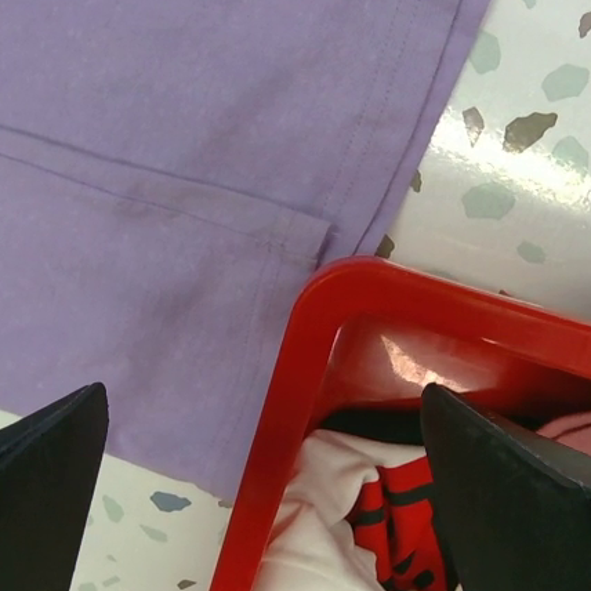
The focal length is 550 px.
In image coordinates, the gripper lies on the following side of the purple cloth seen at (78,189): right.
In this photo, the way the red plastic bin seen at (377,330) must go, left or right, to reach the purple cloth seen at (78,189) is left.
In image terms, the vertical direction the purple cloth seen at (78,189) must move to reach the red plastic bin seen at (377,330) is down.
